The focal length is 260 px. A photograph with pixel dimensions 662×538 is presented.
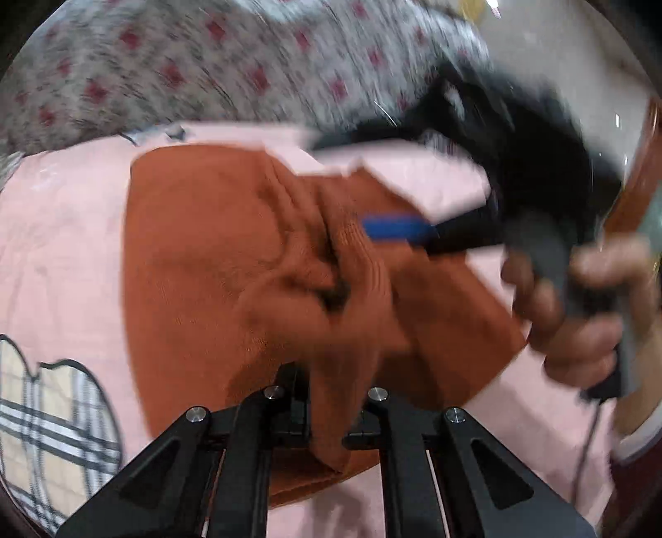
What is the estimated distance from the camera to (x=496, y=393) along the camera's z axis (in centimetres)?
16.5

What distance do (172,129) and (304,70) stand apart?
0.23 meters

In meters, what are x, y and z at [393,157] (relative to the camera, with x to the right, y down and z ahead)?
(0.099, -0.174, 0.339)

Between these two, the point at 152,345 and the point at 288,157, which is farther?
the point at 288,157

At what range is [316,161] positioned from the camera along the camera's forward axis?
30.9 cm

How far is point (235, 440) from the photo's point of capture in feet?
0.17

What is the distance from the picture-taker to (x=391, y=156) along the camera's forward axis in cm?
34.1

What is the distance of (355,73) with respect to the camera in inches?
13.59

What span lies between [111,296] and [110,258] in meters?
0.05

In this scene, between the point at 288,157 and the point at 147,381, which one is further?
the point at 288,157

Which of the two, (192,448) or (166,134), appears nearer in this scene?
(192,448)

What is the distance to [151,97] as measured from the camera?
0.27 meters

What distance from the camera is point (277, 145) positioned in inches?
12.75

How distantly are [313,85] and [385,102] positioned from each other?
0.15m

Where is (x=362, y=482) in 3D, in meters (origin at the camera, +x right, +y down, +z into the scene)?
(0.024, 0.138, 0.126)

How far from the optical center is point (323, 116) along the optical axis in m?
0.39

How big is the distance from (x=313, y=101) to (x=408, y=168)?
207 mm
